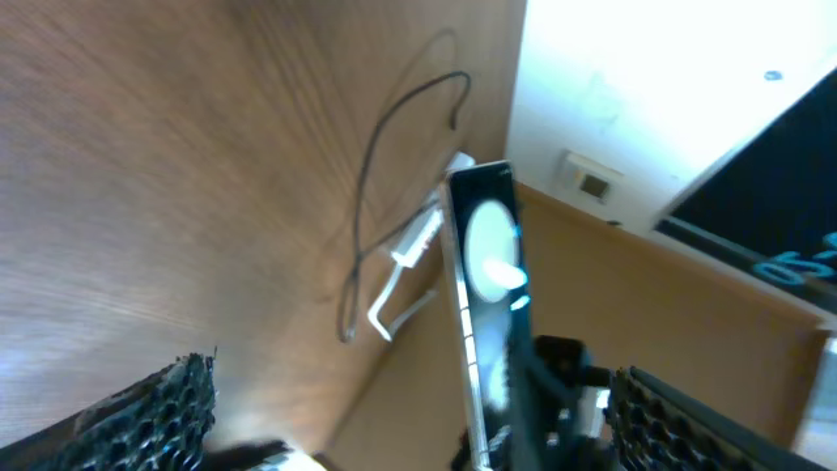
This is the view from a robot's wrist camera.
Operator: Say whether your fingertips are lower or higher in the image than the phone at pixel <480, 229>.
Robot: lower
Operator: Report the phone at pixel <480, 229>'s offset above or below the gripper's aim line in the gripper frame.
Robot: down 24 millimeters
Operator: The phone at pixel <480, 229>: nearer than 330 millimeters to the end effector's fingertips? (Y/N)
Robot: Y
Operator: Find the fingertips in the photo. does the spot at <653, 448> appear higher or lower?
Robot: lower
